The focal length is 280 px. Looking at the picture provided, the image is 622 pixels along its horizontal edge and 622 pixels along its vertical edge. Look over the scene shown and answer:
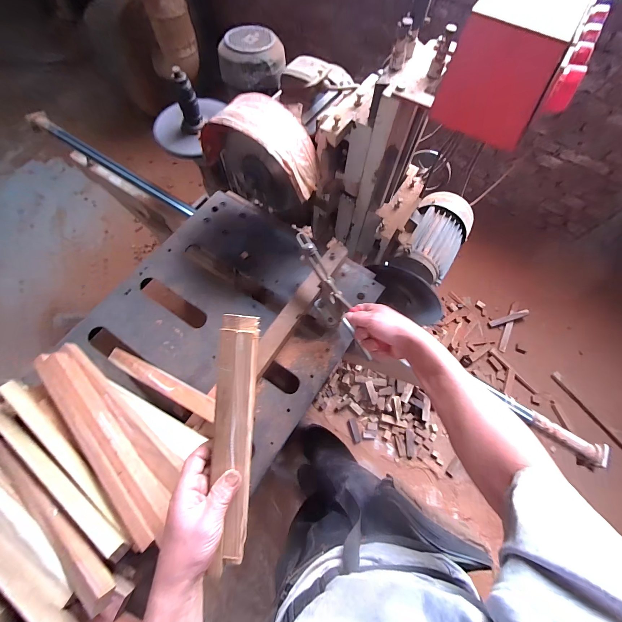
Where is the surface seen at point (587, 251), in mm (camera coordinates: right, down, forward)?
(1506, -327, 1498)

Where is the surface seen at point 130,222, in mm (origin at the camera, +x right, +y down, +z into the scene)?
(-1019, -502, 1578)

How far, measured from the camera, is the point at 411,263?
29.07 inches

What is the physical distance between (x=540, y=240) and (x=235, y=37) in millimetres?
1803

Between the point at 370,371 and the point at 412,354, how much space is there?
90.7 cm

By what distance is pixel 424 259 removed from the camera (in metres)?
0.700

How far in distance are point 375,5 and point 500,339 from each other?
1863 millimetres

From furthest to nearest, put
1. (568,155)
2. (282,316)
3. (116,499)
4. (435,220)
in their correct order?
(568,155) → (435,220) → (282,316) → (116,499)

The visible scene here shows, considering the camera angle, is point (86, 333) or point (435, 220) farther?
point (435, 220)

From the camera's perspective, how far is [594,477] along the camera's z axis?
48.69 inches

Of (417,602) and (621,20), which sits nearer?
(417,602)

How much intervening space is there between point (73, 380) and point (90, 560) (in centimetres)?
25.7

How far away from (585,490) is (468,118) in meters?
1.679

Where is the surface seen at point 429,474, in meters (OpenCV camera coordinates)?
(0.516, 0.707, 1.207)

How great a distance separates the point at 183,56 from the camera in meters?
1.531

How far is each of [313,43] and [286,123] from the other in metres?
1.748

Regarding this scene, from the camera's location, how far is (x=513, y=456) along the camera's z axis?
0.306 metres

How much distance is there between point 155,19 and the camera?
139.6cm

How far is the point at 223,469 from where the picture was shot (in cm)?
33.7

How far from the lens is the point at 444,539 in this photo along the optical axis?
434 mm

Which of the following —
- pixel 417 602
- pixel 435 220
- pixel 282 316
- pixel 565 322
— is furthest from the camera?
pixel 565 322

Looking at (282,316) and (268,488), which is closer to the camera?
(282,316)

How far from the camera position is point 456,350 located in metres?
1.320
